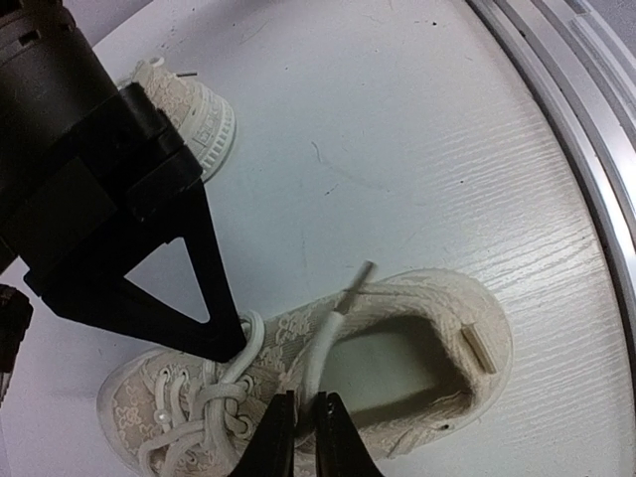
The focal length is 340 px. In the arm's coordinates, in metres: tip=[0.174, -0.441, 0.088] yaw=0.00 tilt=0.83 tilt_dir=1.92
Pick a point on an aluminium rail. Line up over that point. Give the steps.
Aluminium rail: at (586, 119)
Where the gripper would land: (315, 401)
Gap right in the image: about 0.149 m
Gap up in the image: about 0.129 m
Image right, in the arm's axes = (cos(yaw), sin(yaw)) = (cos(0.00), sin(0.00)) = (1.000, 0.000)
Image up, in the arm's axes = (-sin(yaw), cos(yaw)) = (0.000, 1.000)
Move = gap right * image right + gap up * image up = 0.149 * (1.000, 0.000) + 0.129 * (0.000, 1.000) = (0.149, 0.129) m
New position = tip + move = (0.174, -0.441) + (0.149, 0.129) = (0.323, -0.312) m
Distance to move = sqrt(0.149^2 + 0.129^2) = 0.197 m
Lined up before the move (within 0.02 m)? 0.197 >= 0.02, so no
